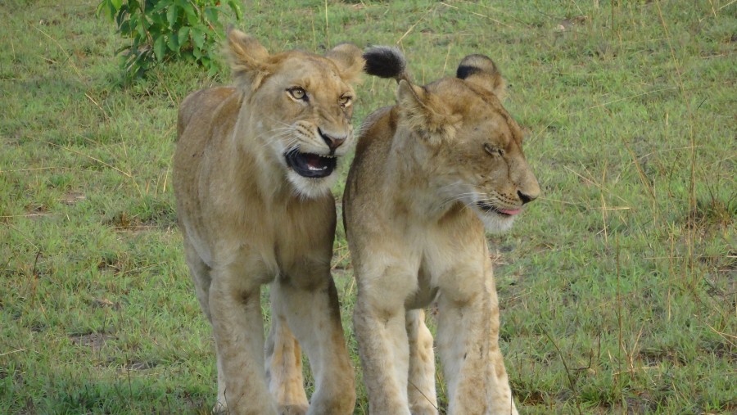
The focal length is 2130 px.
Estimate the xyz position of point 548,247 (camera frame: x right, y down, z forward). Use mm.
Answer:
(953, 213, 11305)

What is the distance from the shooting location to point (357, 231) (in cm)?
769

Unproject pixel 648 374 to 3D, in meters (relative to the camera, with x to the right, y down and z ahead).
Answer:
(1.11, 0.66, 8.47)

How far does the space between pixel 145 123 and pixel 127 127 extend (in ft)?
0.45

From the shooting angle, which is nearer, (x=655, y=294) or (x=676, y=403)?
(x=676, y=403)

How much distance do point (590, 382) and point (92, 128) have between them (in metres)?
7.86

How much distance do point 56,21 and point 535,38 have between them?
5820mm

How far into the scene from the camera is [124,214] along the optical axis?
42.6ft

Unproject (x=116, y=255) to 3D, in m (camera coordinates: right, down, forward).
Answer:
(-1.42, 0.27, 12.02)

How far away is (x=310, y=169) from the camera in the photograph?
293 inches

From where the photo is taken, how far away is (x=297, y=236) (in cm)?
798

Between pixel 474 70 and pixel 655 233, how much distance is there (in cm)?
309

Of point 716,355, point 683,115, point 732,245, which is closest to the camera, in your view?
point 716,355

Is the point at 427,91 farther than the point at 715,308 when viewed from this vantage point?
No

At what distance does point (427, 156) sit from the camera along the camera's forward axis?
7387 mm

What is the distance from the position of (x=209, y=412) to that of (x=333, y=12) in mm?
10408

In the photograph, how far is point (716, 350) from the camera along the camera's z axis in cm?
887

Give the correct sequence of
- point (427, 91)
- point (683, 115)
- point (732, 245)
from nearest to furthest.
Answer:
point (427, 91) < point (732, 245) < point (683, 115)

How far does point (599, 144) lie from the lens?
13359mm

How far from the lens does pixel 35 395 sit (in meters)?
9.21

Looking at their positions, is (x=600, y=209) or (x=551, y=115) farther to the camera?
(x=551, y=115)

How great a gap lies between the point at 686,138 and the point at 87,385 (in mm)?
5206

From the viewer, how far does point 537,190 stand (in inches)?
281
